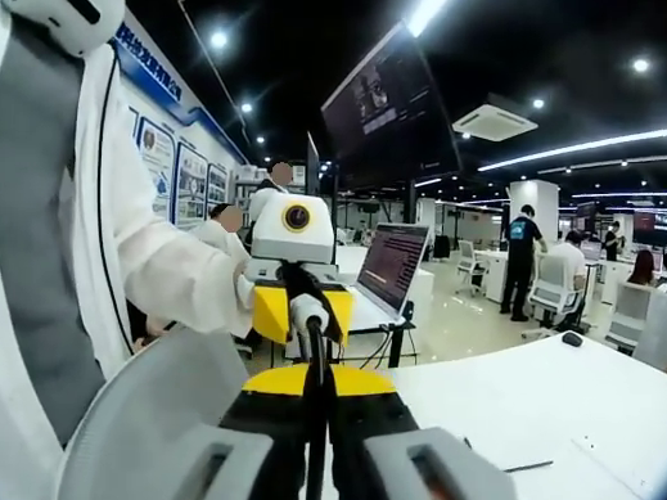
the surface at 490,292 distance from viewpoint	12.8 feet
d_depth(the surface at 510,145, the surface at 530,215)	2.4 feet
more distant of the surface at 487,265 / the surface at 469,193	The surface at 469,193
